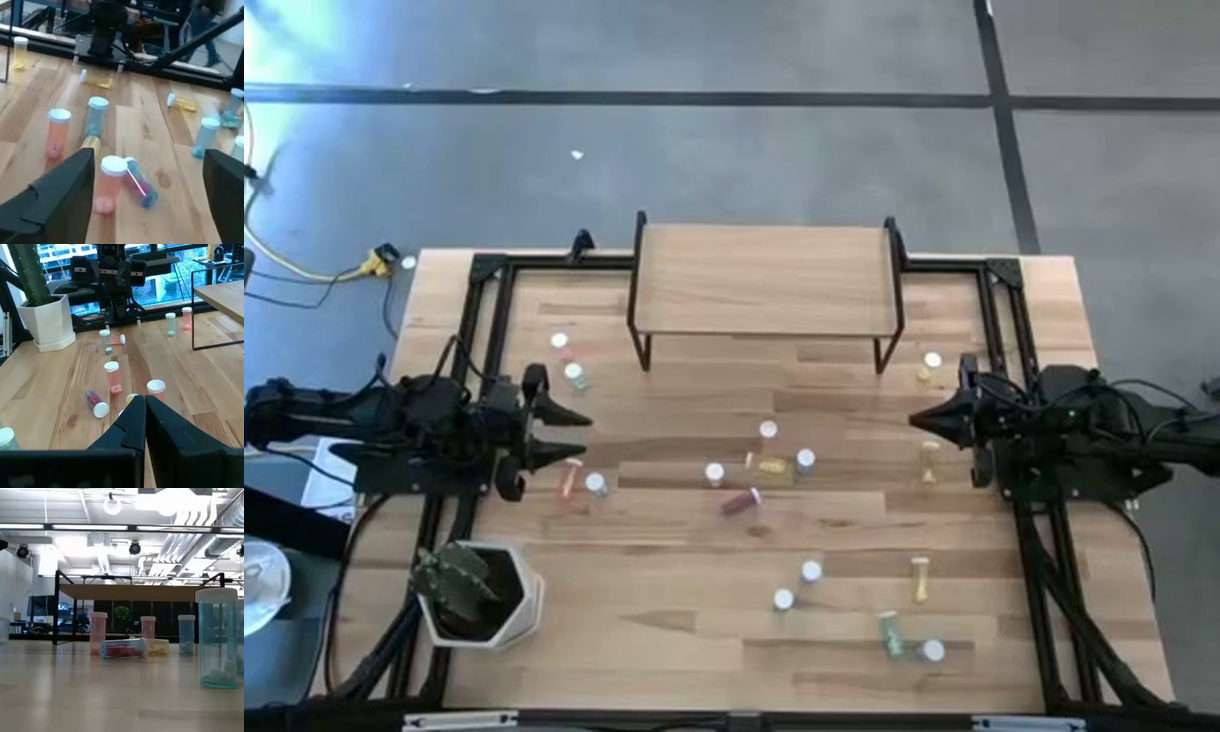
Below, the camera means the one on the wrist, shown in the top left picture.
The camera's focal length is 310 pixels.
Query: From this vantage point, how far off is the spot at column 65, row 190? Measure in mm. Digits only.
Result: 73
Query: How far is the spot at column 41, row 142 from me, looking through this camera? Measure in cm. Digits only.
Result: 41.6
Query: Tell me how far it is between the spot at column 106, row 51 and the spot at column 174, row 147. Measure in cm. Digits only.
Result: 33.9
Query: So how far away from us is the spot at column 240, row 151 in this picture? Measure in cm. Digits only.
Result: 41.5
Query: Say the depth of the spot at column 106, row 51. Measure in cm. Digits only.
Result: 72.3
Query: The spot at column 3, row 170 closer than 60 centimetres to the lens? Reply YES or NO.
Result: YES
